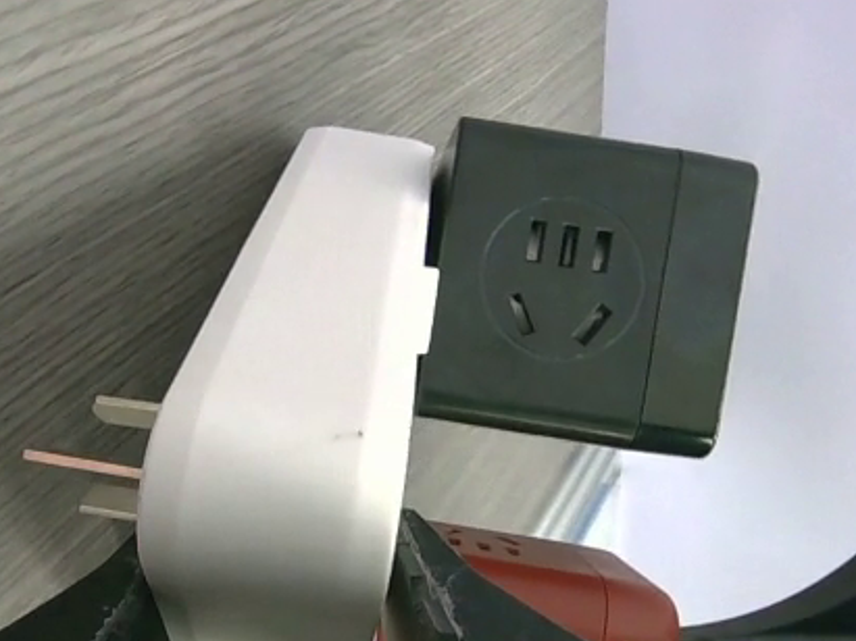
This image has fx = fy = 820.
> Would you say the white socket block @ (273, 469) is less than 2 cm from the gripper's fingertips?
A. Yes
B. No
B
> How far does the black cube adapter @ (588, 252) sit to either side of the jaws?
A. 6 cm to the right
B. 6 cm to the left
A
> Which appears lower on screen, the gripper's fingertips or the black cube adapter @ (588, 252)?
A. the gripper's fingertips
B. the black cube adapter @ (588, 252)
A
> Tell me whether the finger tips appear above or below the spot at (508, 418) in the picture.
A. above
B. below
B
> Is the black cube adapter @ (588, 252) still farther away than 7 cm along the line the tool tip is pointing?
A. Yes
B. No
B
